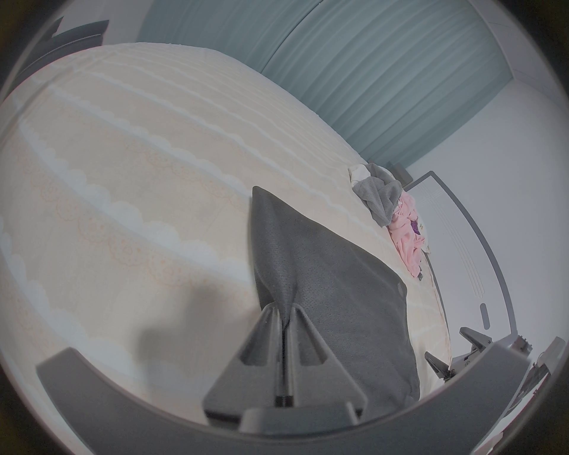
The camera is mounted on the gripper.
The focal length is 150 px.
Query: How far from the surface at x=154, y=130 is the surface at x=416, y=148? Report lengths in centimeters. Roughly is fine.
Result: 199
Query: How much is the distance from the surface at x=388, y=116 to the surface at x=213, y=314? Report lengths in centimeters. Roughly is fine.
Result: 173
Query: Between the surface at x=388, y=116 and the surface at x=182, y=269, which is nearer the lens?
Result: surface at x=182, y=269
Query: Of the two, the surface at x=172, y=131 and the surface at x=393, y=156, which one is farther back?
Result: surface at x=393, y=156
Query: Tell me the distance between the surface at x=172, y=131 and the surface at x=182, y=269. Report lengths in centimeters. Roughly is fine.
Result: 14
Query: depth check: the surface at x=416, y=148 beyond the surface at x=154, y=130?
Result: yes
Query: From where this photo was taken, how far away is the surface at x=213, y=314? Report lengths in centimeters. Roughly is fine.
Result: 8
